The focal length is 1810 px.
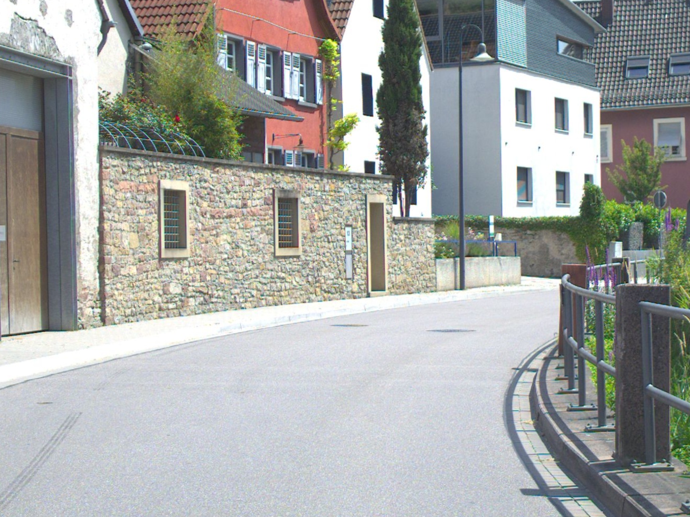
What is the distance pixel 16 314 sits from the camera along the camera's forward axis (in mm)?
25761

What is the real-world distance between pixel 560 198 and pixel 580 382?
166ft

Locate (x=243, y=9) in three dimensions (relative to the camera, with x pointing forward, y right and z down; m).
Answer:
(41.70, -2.33, -5.71)

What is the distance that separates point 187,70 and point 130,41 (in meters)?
1.64

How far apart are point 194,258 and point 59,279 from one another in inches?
191

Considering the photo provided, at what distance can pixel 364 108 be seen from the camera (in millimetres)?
49199

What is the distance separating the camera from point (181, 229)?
3284 cm

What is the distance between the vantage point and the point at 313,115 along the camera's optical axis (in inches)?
1802

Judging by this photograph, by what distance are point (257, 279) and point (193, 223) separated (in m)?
3.09

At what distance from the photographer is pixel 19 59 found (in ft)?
85.8

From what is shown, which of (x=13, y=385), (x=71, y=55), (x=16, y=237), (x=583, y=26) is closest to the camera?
(x=13, y=385)

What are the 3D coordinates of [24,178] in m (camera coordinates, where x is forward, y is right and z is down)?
(27.08, -4.81, -1.20)

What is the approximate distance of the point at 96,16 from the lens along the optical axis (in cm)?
2916

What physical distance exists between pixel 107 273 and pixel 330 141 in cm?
1797

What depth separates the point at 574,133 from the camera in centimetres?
7013

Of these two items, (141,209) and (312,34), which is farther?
(312,34)

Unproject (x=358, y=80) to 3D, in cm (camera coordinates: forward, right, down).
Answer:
(4869, 35, -475)

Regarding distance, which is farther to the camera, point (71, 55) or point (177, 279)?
point (177, 279)

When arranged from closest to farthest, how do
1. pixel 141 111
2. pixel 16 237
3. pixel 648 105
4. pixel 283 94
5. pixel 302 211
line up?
pixel 16 237 → pixel 141 111 → pixel 302 211 → pixel 283 94 → pixel 648 105

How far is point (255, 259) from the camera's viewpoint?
35.9m

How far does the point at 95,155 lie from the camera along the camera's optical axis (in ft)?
95.4

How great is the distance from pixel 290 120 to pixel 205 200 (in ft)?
35.9

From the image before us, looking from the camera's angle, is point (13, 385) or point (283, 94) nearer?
point (13, 385)
